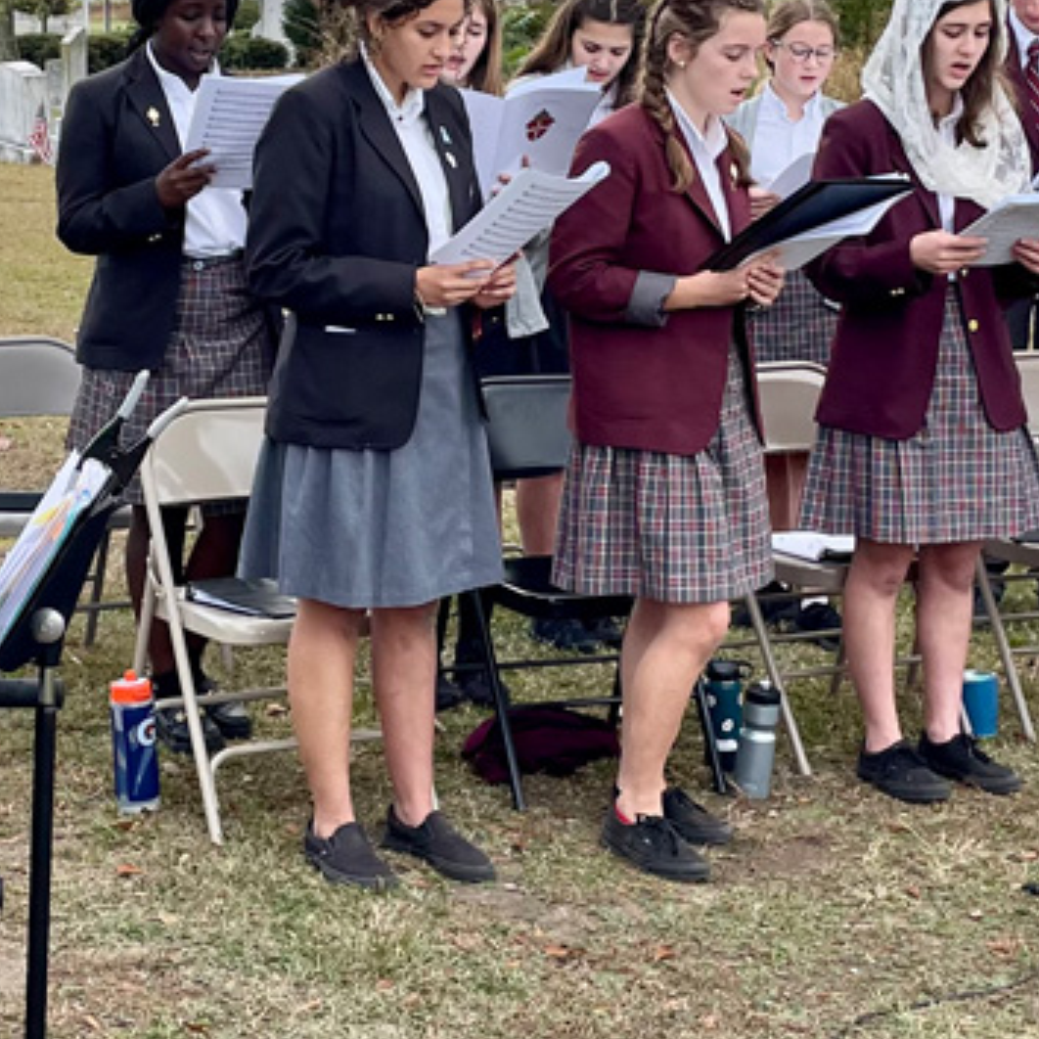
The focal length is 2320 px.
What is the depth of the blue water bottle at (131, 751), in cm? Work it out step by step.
Edge pixels: (130, 670), (138, 813)
Real span ≈ 32.1 cm
Apparent span = sqrt((138 - 130)^2 + (813 - 670)^2) = 143 px
Depth = focal length * real span / apparent span = 2320 * 32.1 / 143 = 520.8 cm
